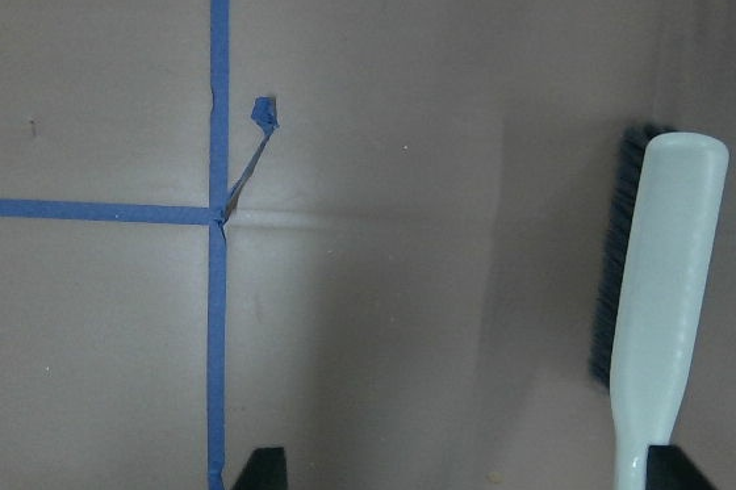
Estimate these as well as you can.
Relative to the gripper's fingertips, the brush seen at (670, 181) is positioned 10.1 centimeters to the right, 7.1 centimeters up and 13.1 centimeters forward.
